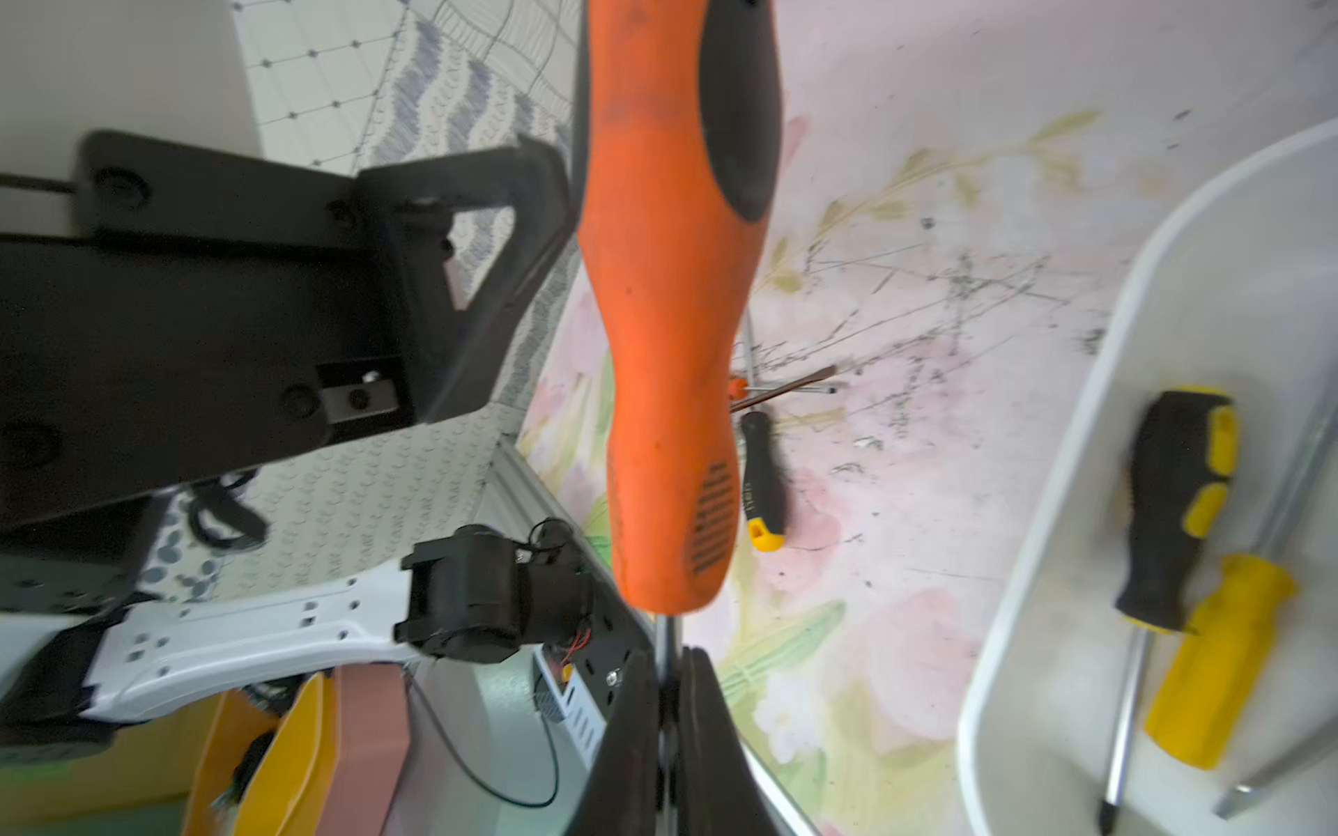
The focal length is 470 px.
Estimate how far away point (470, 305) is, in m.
0.109
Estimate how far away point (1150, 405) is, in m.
0.180
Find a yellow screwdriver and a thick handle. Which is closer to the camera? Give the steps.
Yellow screwdriver: at (1205, 712), depth ≈ 15.7 cm
Thick handle: at (764, 492), depth ≈ 29.9 cm
Compare the depths: 15.7 < 29.9
Answer: yellow screwdriver
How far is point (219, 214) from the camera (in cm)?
10.4
